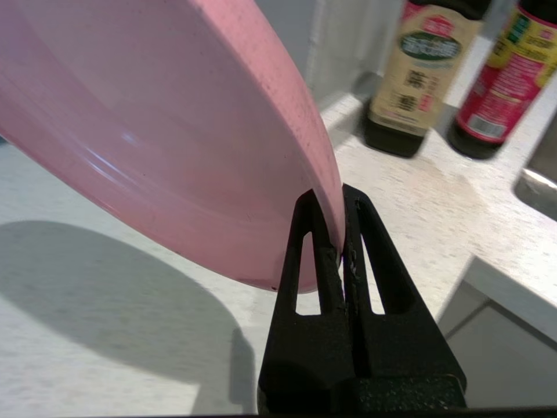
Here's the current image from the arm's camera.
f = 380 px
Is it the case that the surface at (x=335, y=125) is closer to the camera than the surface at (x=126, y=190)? no
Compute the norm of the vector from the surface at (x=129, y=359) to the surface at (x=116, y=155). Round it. 0.14 m
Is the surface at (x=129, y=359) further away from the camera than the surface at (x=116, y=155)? yes
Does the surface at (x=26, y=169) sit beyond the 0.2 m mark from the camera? yes
